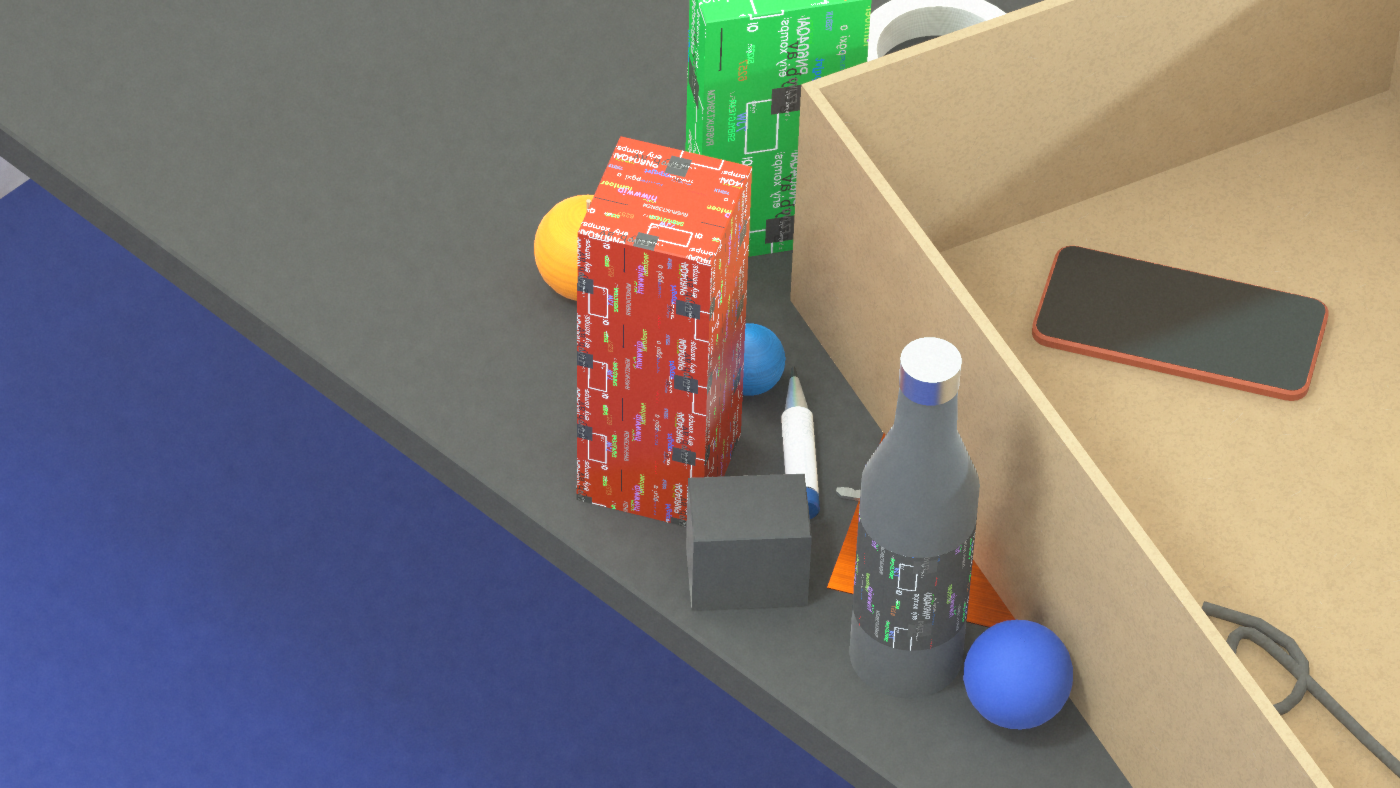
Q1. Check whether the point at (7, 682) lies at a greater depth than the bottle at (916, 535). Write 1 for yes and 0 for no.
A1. 1

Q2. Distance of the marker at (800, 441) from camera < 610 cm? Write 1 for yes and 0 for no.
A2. 1

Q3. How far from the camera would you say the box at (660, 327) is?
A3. 247 cm

